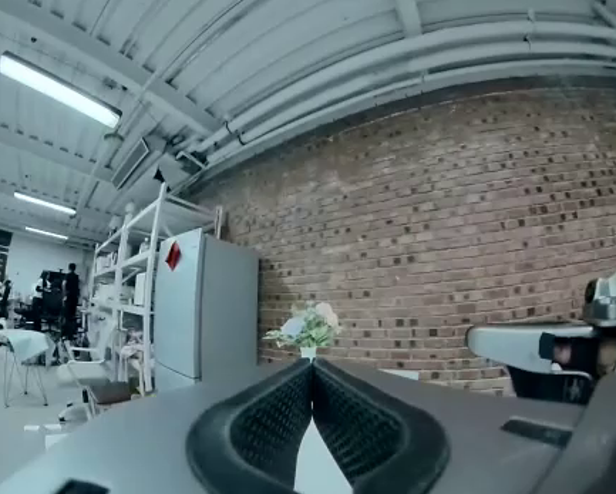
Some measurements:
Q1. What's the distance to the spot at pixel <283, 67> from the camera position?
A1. Roughly 1457 millimetres.

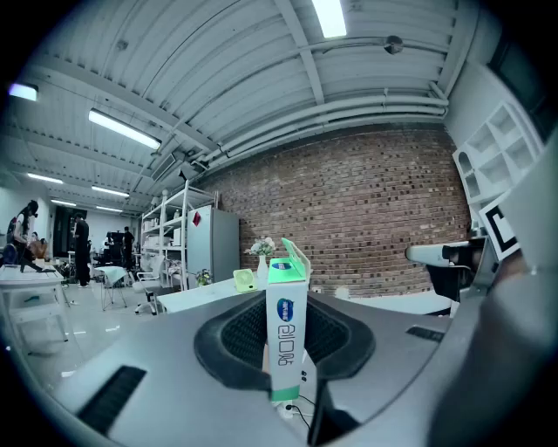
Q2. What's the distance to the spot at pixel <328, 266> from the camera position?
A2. Roughly 1428 millimetres.

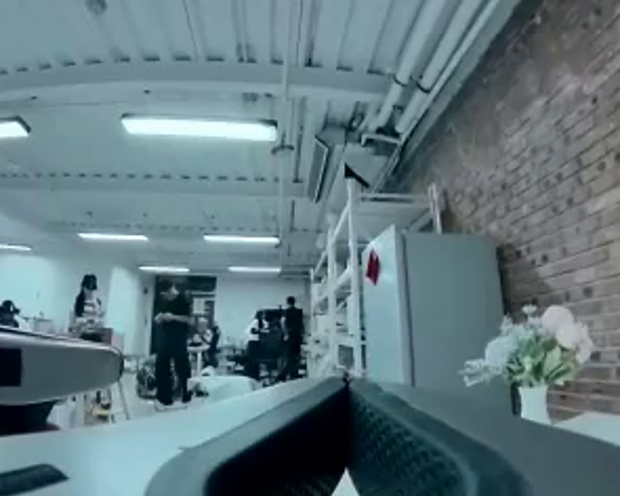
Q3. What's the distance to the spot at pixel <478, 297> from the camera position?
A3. Roughly 1297 millimetres.

